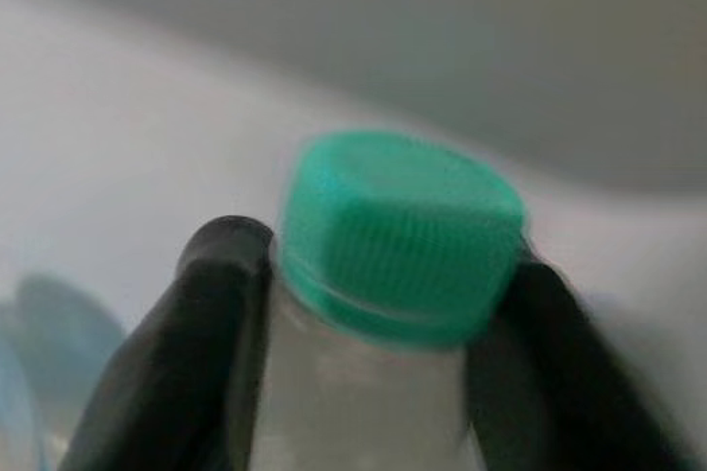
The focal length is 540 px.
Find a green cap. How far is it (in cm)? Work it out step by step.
Position in the image: (403, 230)
Edge pixels: (284, 201), (510, 276)
Size in the image = √((510 − 284)² + (276 − 201)²) = 238 px
Physical size ≈ 3.1 cm
Distance from the camera = focal length × physical size / size in the image = 540 × 3.1 / 238 = 7.0 cm
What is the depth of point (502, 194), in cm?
7.4
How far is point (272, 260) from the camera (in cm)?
7.5
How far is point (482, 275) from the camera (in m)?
0.07
